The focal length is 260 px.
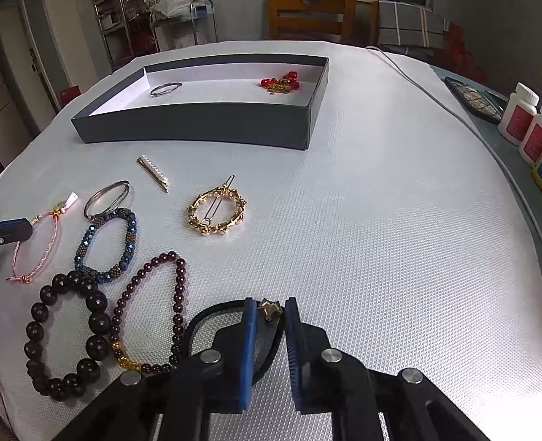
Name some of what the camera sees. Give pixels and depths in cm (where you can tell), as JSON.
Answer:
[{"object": "dark red bead bracelet", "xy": [153, 305]}, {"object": "big black bead bracelet", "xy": [65, 335]}, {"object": "black hair tie", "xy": [212, 309]}, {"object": "gold star charm", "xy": [269, 307], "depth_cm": 12.7}, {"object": "gold round clip", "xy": [217, 214], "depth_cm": 17.4}]

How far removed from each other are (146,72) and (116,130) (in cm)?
18.5

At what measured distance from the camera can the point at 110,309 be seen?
131mm

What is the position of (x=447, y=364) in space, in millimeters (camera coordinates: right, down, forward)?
(97, 75, 100)

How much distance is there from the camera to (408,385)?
2.26 inches

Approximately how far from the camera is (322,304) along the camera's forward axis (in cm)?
13.0

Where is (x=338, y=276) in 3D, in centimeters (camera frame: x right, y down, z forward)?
(3.8, 3.1, 14.1)

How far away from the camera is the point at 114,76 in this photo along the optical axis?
0.502 meters

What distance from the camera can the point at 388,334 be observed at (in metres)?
0.116

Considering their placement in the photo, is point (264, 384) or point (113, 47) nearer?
point (264, 384)

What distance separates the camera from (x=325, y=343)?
0.269ft

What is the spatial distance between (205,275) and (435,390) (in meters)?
0.128

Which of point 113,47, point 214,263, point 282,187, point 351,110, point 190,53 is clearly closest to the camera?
point 214,263

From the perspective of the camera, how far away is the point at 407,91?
1.043 feet

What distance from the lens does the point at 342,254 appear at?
0.490ft

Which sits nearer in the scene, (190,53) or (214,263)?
(214,263)

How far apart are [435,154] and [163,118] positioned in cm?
26.6

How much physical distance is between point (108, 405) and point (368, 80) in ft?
1.431
